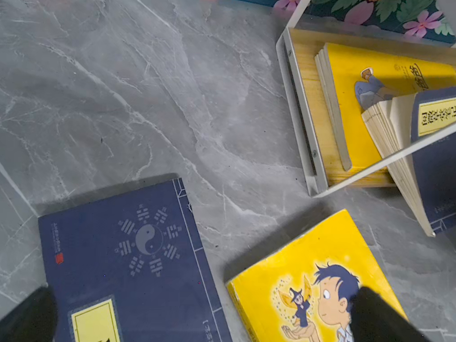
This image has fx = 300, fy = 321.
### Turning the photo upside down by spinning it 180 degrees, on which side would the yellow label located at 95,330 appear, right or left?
right

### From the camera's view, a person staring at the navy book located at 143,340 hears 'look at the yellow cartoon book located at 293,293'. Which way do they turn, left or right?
right

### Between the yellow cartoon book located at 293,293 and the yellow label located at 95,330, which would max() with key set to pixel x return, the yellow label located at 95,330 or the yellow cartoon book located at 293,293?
the yellow cartoon book

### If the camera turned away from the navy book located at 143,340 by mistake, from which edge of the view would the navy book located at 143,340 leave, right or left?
left

